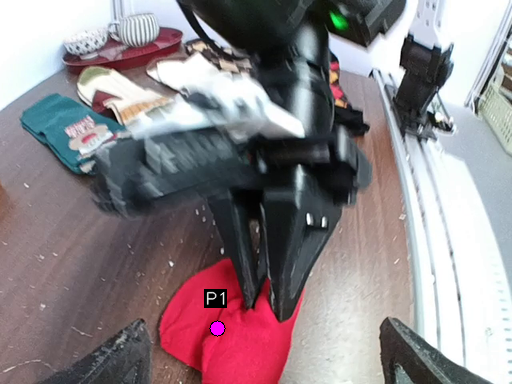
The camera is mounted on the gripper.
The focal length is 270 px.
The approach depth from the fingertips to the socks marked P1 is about 3.6 cm.
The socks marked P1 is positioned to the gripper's left.
